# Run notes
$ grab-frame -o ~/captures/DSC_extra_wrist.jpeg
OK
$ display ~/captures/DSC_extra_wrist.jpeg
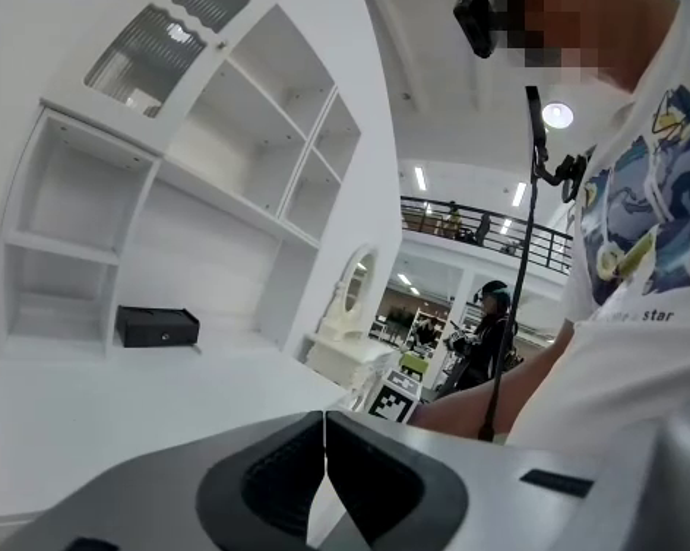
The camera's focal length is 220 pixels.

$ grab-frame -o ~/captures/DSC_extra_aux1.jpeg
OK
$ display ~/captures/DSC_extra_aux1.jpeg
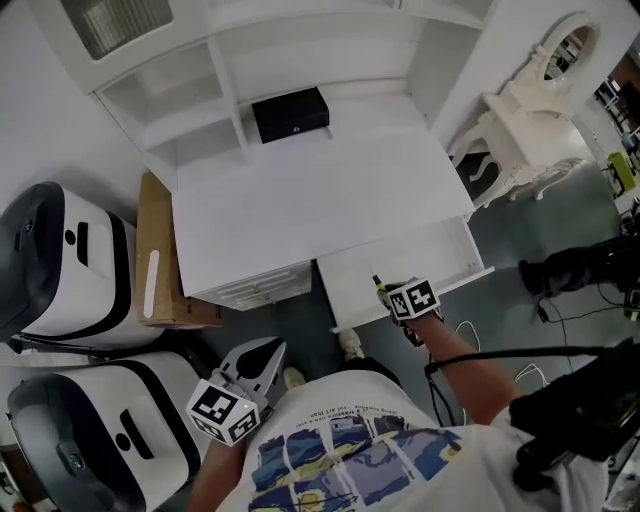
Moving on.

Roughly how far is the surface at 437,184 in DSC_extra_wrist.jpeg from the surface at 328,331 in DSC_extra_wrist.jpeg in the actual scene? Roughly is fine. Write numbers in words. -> Four hundred thirty-six centimetres.
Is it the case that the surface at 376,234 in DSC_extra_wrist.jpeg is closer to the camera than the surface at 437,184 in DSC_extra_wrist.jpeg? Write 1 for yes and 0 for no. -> 1
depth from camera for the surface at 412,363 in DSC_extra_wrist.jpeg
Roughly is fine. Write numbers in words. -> Four hundred twelve centimetres.
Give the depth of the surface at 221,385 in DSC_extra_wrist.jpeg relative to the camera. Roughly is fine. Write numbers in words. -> Forty-seven centimetres.
